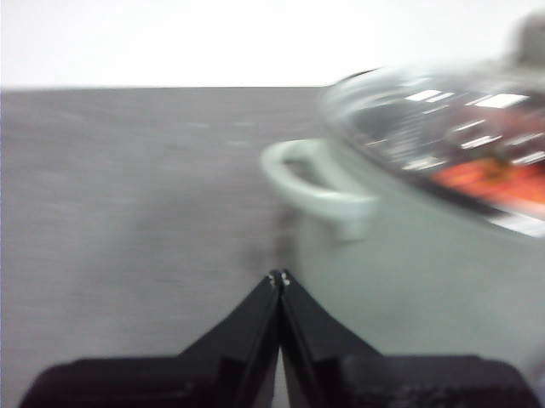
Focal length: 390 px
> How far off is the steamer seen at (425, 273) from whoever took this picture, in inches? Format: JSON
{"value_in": 6.9}
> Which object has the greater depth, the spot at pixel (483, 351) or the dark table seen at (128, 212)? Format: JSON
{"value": "dark table seen at (128, 212)"}
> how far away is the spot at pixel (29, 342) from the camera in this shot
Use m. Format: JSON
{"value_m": 0.246}
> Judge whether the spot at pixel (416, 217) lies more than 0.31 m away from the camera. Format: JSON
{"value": false}
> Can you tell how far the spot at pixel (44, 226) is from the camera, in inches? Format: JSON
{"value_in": 13.6}
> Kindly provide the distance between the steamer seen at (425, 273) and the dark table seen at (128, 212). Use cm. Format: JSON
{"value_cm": 28.7}
